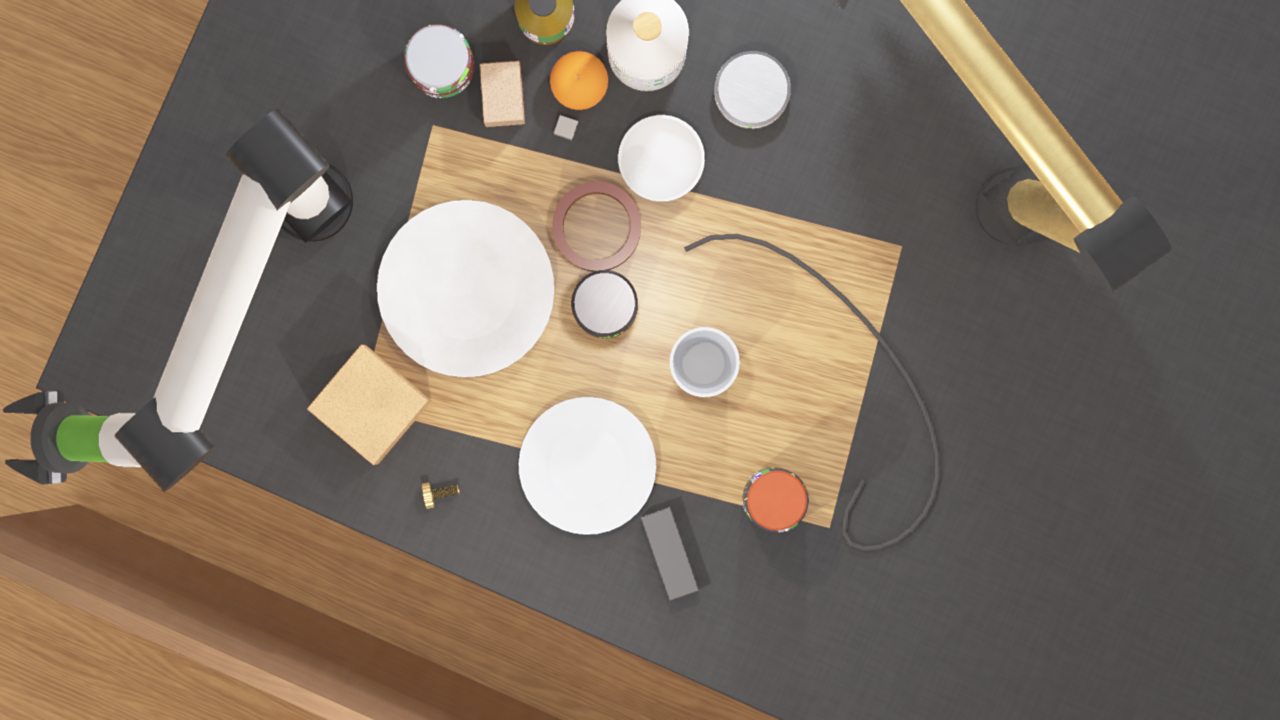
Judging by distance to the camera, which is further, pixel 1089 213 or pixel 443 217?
pixel 443 217

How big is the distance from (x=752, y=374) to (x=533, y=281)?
0.880ft

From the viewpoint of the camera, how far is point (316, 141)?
457.3cm

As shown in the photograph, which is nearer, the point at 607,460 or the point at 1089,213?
the point at 1089,213

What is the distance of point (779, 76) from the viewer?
4.539 metres

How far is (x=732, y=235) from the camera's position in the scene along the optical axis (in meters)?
4.566

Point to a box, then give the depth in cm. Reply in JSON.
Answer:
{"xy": [369, 404], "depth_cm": 448.1}

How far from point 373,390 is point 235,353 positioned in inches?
7.42

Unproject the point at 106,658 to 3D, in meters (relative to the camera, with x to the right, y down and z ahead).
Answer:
(-0.723, 0.405, 5.491)

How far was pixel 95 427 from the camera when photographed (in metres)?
4.119

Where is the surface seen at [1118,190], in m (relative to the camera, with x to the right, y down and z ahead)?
(0.540, -0.191, 4.573)

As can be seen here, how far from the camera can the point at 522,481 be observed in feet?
14.936

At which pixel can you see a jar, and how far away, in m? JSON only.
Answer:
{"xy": [775, 499], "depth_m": 4.446}

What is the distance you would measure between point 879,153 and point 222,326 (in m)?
0.903

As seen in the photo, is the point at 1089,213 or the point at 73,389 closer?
the point at 1089,213

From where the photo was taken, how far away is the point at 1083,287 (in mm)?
4572

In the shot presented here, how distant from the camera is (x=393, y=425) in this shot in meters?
4.481

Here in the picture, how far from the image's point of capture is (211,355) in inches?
158.63

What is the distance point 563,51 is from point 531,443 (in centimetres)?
44.4
